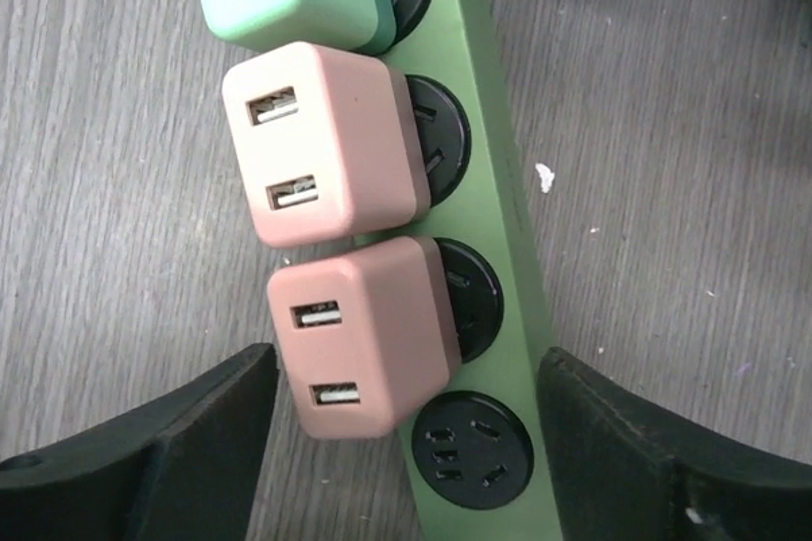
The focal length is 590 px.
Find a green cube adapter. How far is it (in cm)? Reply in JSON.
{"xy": [279, 2], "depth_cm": 11.6}
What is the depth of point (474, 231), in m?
0.144
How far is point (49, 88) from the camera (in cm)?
17.8
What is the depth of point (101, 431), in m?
0.090
